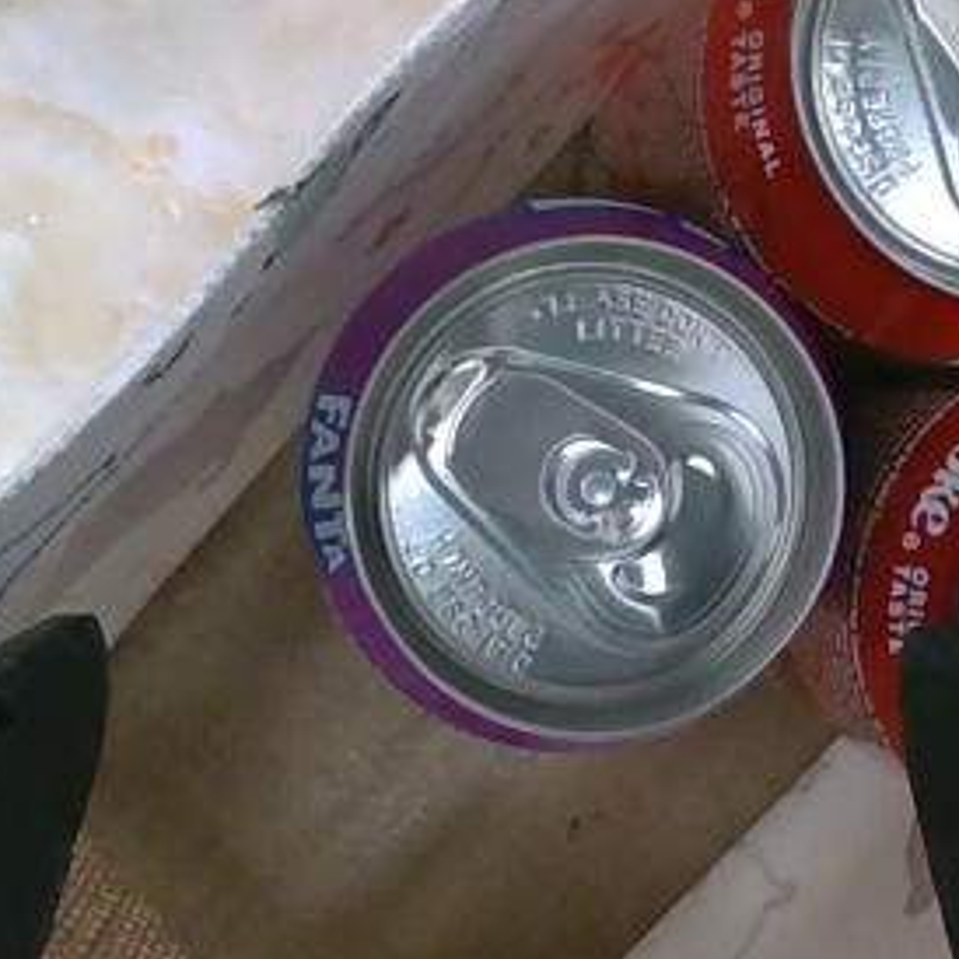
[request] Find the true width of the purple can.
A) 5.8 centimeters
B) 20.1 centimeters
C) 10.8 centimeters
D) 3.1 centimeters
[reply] A
